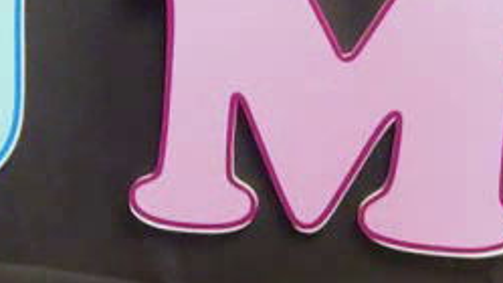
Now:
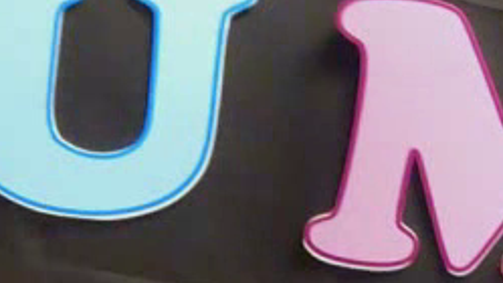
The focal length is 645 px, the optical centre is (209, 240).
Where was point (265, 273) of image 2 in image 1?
[100, 245]
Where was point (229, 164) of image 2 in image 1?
[45, 130]
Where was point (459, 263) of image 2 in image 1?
[306, 218]
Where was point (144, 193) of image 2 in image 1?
out of view
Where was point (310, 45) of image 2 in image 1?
out of view
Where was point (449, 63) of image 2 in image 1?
out of view
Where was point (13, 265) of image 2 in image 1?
out of view
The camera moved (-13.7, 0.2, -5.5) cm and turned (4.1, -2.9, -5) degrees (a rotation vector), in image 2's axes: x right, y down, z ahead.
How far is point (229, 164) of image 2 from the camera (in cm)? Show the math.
Match in image 1: (45, 130)
Lens distortion: too large to triangulate
Estimated depth: about 63.9 cm
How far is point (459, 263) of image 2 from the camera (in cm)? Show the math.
Match in image 1: (306, 218)
Lens distortion: too large to triangulate
Estimated depth: about 61.3 cm
